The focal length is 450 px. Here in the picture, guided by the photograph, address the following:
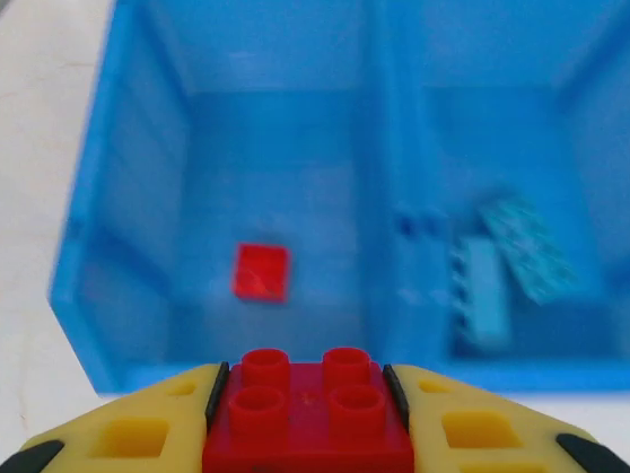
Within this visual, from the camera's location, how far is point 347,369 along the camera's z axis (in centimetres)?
7.7

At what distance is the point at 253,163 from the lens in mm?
321

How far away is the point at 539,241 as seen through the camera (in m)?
0.280

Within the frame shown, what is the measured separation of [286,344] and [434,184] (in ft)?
0.458

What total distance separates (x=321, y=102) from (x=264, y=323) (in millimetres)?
171

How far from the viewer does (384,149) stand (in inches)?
7.94

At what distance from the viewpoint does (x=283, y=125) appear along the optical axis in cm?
33.1

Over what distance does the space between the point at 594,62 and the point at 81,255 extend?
321 millimetres

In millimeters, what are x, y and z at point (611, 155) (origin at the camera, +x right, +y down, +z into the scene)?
(182, -50, 274)

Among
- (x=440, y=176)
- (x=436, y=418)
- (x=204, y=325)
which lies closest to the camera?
(x=436, y=418)

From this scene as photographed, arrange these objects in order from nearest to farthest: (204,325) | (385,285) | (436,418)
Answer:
1. (436,418)
2. (385,285)
3. (204,325)

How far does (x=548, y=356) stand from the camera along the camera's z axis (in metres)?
0.270

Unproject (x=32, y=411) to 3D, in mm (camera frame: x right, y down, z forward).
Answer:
(-172, 107, 266)

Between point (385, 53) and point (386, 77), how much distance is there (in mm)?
15

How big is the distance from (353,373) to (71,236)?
6.23 inches

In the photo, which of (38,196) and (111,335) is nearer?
(111,335)

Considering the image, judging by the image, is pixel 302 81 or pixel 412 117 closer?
pixel 412 117

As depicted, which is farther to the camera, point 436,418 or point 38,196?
point 38,196

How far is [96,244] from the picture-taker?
199 mm

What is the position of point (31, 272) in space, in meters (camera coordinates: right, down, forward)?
(-0.194, 0.025, 0.296)

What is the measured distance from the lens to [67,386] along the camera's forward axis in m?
0.271

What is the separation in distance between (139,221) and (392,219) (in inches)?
5.67

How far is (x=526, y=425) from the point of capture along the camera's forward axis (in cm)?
6.7
